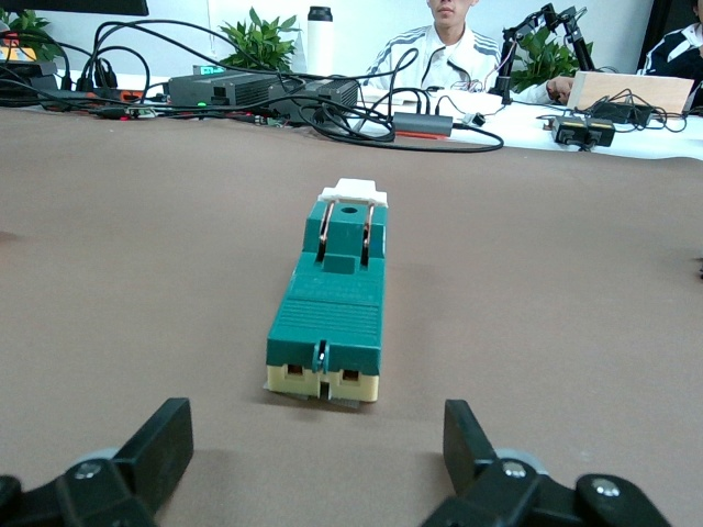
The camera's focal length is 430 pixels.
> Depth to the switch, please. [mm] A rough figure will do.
About 184 mm
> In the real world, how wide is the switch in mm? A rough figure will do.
About 43 mm
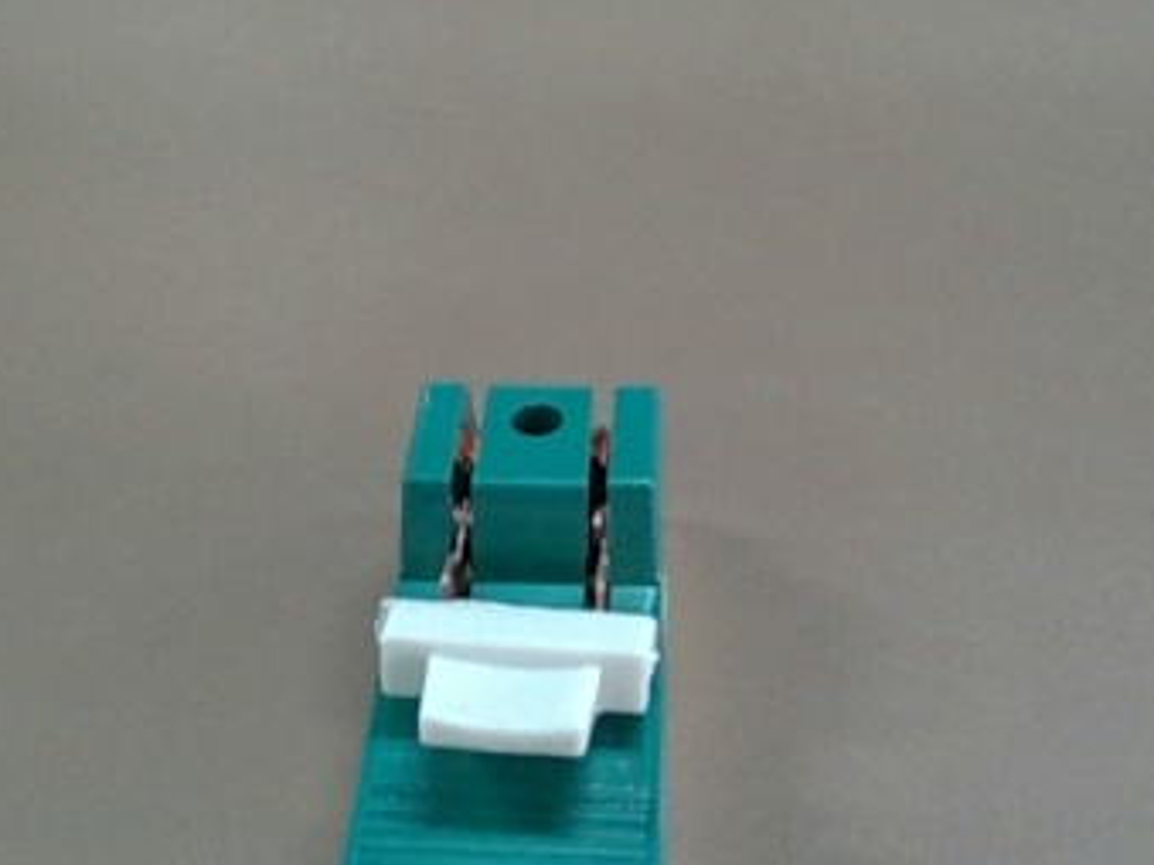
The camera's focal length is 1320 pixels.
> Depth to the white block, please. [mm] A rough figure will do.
About 180 mm
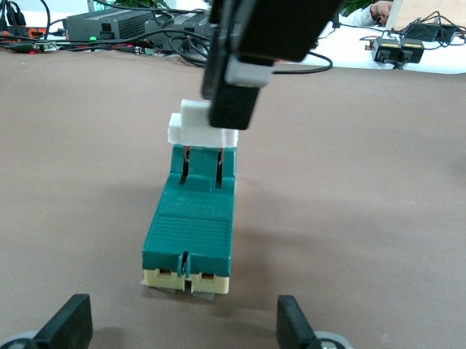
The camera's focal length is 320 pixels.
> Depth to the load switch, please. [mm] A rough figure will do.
About 164 mm
